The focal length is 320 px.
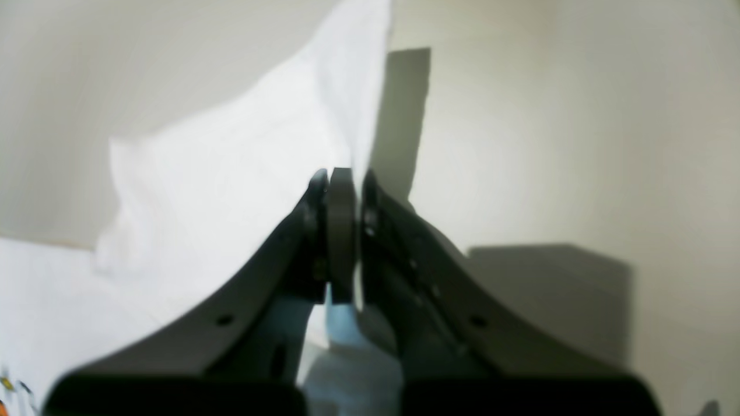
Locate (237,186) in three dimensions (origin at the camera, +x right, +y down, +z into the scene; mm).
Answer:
(-60, -10, 145)

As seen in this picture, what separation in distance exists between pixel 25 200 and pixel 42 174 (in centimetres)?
2.3

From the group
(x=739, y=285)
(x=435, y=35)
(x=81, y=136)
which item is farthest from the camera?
(x=81, y=136)

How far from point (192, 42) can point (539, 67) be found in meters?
0.158

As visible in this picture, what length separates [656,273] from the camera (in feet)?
0.299

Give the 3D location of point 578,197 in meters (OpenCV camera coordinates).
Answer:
(0.064, -0.003, 0.099)

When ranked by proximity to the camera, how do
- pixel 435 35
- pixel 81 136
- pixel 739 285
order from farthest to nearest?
1. pixel 81 136
2. pixel 435 35
3. pixel 739 285

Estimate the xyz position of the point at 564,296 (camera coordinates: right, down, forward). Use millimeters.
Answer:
(60, 27, 98)

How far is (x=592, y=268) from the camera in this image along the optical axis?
0.096 m

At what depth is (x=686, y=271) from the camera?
8.9 centimetres

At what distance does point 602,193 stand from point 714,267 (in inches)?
1.32

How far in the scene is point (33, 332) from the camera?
187mm

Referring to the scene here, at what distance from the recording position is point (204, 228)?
149 millimetres

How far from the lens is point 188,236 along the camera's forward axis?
0.152m

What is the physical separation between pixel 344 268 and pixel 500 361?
0.055m

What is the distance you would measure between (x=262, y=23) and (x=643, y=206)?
162 mm

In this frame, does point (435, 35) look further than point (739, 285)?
Yes

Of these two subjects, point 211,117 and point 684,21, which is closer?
point 684,21

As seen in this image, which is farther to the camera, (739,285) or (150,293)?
(150,293)

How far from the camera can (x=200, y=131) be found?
0.504ft

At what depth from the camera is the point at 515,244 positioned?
0.104 metres

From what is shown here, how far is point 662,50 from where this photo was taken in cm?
9.3

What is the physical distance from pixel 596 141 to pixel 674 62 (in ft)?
0.098
